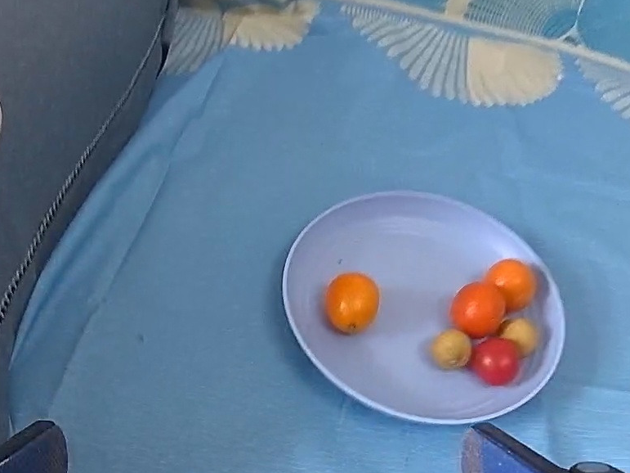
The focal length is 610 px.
* **the round glossy orange at x=350, y=297 width, estimated:** 3 centimeters.
* **closer to camera (the plate at x=418, y=245 vs the small red cherry tomato at x=496, y=360):** The small red cherry tomato.
* **distance from the round glossy orange at x=350, y=297 to the small red cherry tomato at x=496, y=360:** 10 centimeters.
* **the blue cloth at x=224, y=470 distance to camera:** 34 centimeters.
* **camera range to the round glossy orange at x=350, y=297:** 38 centimeters.
